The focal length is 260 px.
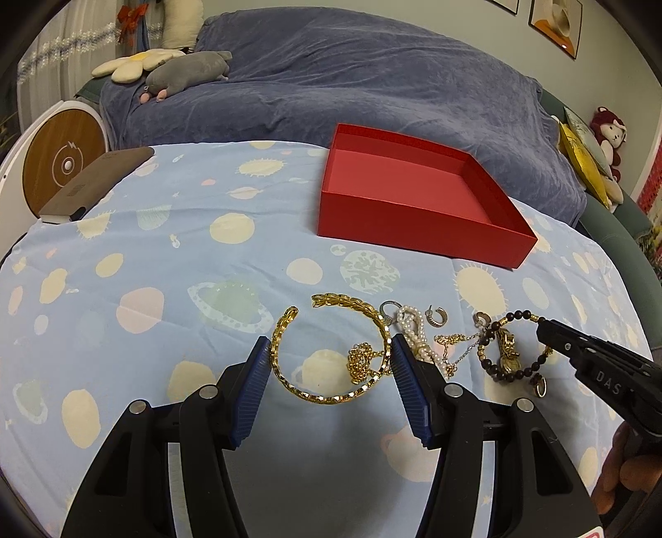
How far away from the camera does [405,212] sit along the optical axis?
212mm

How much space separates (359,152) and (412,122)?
0.478 m

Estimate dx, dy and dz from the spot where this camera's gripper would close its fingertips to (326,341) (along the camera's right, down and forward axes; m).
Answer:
(-0.004, 0.008, 0.041)

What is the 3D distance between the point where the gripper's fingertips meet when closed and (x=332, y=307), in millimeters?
61

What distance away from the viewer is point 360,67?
0.844 m

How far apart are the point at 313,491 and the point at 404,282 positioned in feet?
0.577

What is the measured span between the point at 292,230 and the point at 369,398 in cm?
16.5

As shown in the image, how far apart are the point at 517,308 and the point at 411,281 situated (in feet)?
0.418

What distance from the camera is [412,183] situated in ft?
1.136

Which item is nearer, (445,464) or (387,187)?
(445,464)

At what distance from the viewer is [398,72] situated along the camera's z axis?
85.0 cm

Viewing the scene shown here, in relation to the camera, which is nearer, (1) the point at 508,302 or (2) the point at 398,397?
(2) the point at 398,397

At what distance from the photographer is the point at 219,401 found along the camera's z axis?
69 millimetres

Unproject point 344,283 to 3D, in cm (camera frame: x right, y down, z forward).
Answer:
(1.0, 0.4, 20.7)

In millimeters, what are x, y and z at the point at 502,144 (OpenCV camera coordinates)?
(670, -528, 748)

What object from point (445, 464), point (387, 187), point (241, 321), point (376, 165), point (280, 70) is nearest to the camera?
point (445, 464)

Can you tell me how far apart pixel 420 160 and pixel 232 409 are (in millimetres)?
444

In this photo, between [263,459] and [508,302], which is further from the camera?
[508,302]

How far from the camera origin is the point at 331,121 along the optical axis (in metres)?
0.699

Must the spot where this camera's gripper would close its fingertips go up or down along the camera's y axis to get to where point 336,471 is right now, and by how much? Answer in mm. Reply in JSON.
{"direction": "down", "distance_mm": 75}

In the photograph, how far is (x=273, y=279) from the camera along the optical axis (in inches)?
7.85

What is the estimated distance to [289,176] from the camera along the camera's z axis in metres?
0.312

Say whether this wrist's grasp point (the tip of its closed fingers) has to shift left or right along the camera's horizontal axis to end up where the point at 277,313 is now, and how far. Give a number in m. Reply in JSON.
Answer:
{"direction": "left", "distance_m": 0.040}

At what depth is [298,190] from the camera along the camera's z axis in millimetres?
290

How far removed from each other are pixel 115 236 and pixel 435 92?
126.4 cm

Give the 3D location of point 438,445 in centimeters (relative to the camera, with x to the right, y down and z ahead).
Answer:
(3.3, 5.1, 6.2)

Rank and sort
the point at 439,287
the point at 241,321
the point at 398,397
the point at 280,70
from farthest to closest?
the point at 280,70
the point at 439,287
the point at 241,321
the point at 398,397
